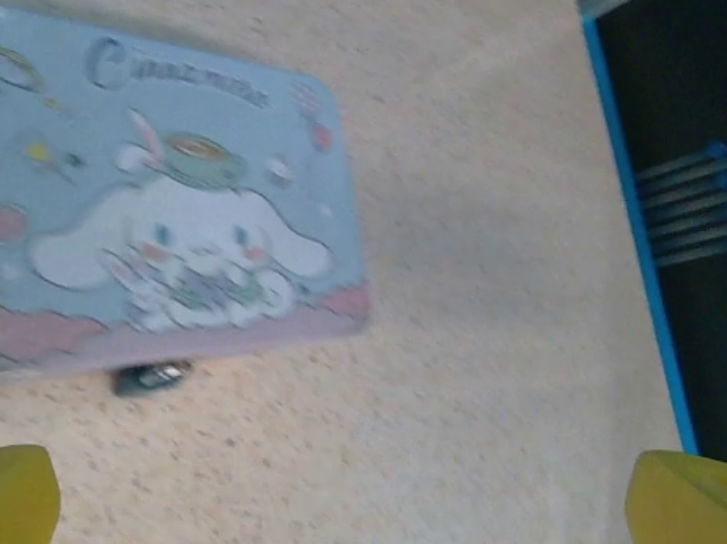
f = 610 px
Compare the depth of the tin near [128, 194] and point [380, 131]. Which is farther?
Point [380, 131]
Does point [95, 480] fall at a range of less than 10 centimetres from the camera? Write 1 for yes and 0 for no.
0
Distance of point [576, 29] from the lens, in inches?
29.6 inches
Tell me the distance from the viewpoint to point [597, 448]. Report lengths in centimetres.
54.5 centimetres
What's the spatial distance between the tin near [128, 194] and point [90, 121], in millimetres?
29 millimetres
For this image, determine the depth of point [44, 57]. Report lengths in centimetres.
20.8 centimetres
